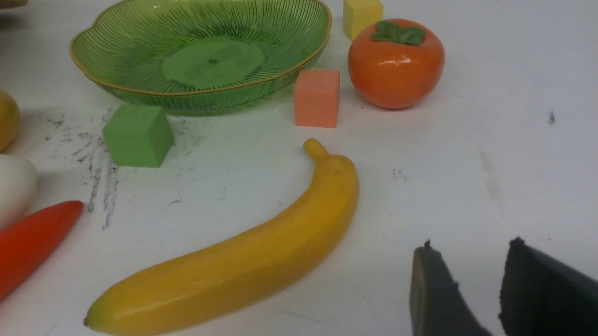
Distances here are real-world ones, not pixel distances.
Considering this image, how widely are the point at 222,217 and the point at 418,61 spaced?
188mm

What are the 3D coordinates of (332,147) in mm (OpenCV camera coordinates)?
(19, -22, 337)

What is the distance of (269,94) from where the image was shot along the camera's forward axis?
37.1 centimetres

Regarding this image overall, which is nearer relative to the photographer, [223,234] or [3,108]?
[223,234]

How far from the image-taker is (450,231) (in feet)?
0.891

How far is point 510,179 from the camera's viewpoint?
30.2 cm

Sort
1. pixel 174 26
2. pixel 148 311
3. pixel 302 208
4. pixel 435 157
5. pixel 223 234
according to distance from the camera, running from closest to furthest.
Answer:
pixel 148 311
pixel 302 208
pixel 223 234
pixel 435 157
pixel 174 26

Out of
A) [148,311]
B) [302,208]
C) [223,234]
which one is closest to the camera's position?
[148,311]

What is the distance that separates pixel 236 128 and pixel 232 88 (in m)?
0.037

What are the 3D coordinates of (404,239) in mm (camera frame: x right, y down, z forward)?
(61, 40, 268)

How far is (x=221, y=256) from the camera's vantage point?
0.735 feet

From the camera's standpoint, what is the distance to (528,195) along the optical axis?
0.954 feet

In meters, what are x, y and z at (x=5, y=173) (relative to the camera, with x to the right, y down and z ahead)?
(-0.198, -0.002, 0.279)

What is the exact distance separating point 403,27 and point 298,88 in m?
0.100

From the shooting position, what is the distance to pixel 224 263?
0.725ft

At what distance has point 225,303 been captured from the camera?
0.732 feet

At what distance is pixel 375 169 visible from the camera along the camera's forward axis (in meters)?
0.316

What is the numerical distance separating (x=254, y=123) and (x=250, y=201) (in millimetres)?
91

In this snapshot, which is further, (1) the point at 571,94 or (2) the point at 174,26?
(2) the point at 174,26

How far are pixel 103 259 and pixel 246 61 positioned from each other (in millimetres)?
252

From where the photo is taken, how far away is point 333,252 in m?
0.263

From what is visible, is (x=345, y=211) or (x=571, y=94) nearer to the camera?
(x=345, y=211)

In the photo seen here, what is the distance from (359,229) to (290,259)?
0.064 meters
